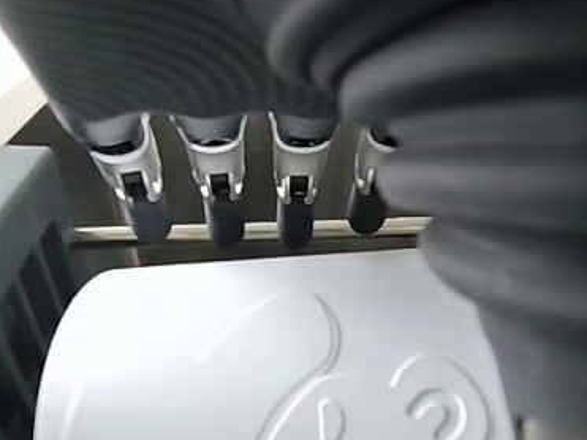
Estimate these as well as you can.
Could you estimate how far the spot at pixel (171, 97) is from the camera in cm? 8.8 centimeters
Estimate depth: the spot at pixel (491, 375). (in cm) 8.1 centimeters
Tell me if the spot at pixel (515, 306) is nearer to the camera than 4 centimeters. No
